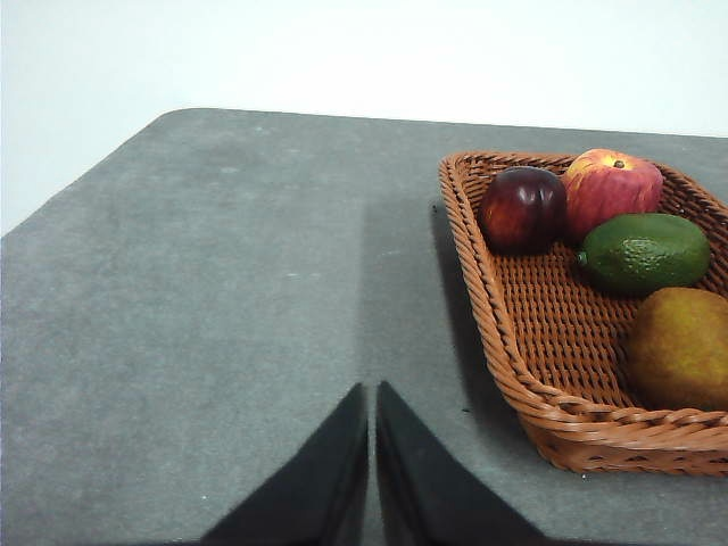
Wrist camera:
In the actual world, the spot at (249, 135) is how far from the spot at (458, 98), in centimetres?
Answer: approximately 28.1 cm
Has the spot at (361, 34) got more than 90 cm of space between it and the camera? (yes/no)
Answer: no
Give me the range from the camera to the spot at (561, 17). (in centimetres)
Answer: approximately 63.7 cm
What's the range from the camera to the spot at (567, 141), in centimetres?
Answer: approximately 66.6 cm
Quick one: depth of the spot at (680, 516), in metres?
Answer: approximately 0.225 m
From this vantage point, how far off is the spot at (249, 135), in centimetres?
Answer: approximately 62.2 cm
